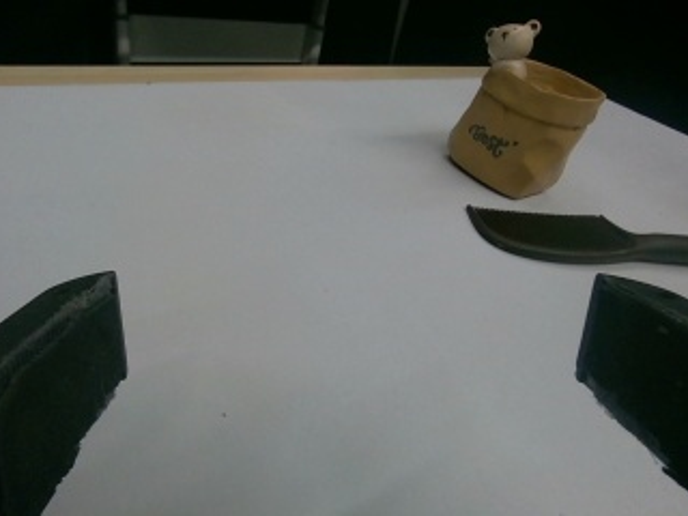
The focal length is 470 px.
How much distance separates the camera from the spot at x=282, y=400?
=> Roughly 17.4 centimeters.
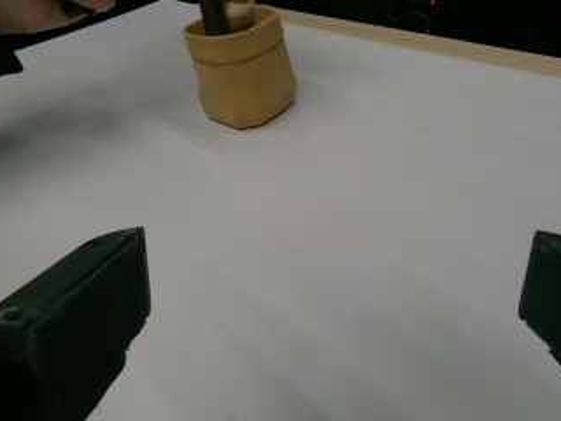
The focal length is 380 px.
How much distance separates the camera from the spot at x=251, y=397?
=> Roughly 16.5 centimeters.
